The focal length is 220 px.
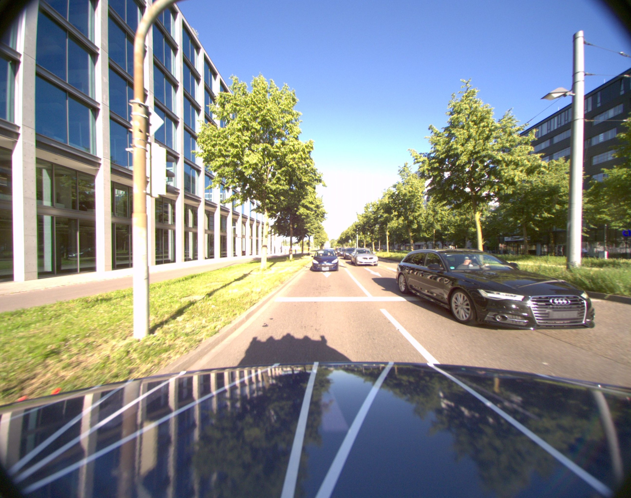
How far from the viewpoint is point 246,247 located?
40444 mm

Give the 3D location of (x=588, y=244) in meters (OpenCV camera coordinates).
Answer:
(47.51, -1.18, 38.77)

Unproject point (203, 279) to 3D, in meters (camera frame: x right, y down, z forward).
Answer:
(-5.94, 1.48, 11.62)

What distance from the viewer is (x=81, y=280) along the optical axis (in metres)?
11.9

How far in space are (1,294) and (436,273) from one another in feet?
51.5

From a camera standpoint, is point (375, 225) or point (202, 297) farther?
point (375, 225)

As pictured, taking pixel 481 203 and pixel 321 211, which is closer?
pixel 481 203

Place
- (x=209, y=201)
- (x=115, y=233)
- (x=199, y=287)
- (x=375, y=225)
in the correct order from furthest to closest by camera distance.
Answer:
(x=375, y=225)
(x=209, y=201)
(x=115, y=233)
(x=199, y=287)

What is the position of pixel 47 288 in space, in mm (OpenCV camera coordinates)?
(-11901, 1619, 9777)

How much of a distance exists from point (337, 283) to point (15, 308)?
10.9m

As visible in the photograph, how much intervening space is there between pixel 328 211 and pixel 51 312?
2865 cm

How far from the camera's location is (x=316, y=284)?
10.1 metres

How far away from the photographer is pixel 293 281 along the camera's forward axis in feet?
36.8

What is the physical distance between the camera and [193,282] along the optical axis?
10855 millimetres

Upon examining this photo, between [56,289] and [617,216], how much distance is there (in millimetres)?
42736

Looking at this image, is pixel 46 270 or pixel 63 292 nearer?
pixel 63 292

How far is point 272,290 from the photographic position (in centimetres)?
811

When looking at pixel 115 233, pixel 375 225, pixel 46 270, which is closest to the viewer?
pixel 46 270

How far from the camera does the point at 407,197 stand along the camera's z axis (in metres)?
22.1

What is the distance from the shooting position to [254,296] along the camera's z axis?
6.97 meters

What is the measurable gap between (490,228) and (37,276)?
54.8m

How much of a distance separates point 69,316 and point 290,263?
15.5 metres

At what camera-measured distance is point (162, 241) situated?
72.1 feet
